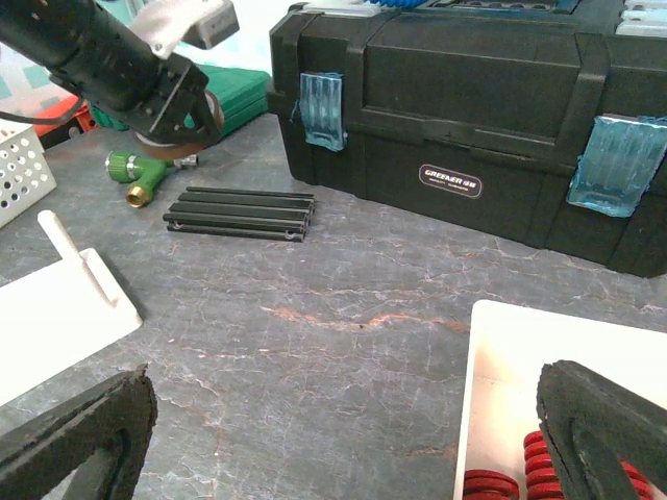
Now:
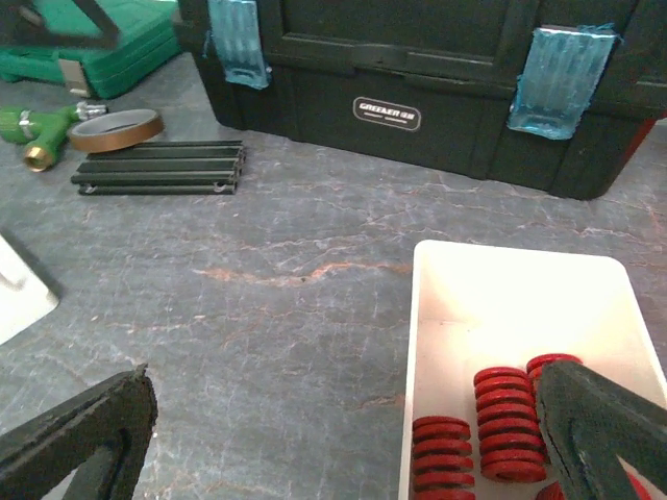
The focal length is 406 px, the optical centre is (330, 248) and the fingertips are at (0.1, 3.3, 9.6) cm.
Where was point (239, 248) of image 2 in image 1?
[303, 291]
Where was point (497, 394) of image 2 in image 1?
[547, 457]
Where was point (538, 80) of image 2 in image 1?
[598, 161]
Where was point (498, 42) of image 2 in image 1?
[561, 125]
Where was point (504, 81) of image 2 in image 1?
[565, 160]
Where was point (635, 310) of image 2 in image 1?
out of view
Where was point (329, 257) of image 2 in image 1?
[387, 308]
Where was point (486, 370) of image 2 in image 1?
[537, 432]
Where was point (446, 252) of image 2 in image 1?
[504, 313]
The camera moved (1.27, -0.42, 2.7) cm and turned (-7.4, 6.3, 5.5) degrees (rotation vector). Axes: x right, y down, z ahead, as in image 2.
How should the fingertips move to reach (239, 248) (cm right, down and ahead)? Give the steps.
In image 1: (303, 291)
Lens distortion: small
Without the rotation = (303, 291) rotated by (7.4, -6.3, -5.5) degrees = (260, 243)
Shift in x = 260 - 239 = 21 px
Pixels from centre = 260 - 330 = -70 px
Depth = (focal length * move right - pixels from centre * move ahead) / shift = (406 * 1.27 - (-70) * 2.7) / 21 = (515.62 - (-189)) / 21 = 704.62 / 21 = 33.6 cm
Right of the camera = (x - centre x) * depth / focal length = (239 - 330) * 33.6 / 406 = -7.5 cm
Down from the camera = (y - centre y) * depth / focal length = (248 - 248) * 33.6 / 406 = 0.0 cm
Offset = (right, down, depth) - fingertips = (-7.5, 0.0, 33.6) - (0.1, 3.3, 9.6) = (-7.6, -3.3, 24.0) cm
If I closed now, would that point be between the fingertips? no
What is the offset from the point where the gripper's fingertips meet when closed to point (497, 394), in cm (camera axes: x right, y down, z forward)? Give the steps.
In image 1: (547, 457)
Lens distortion: small
Without the rotation = (547, 457) rotated by (7.4, -6.3, -5.5) degrees = (498, 369)
Shift in y = 369 - 394 = -25 px
Pixels from centre = 369 - 248 = 121 px
Depth = (focal length * move down - pixels from centre * move ahead) / shift = (406 * (-0.42) - 121 * 2.7) / (-25) = (-170.52 - 326.7) / (-25) = -497.22 / (-25) = 19.9 cm
Right of the camera = (x - centre x) * depth / focal length = (497 - 330) * 19.9 / 406 = 8.2 cm
Down from the camera = (y - centre y) * depth / focal length = (394 - 248) * 19.9 / 406 = 7.2 cm
Offset = (right, down, depth) - fingertips = (8.2, 7.2, 19.9) - (0.1, 3.3, 9.6) = (8.1, 3.9, 10.3) cm
If I closed now, would that point be between the fingertips? no
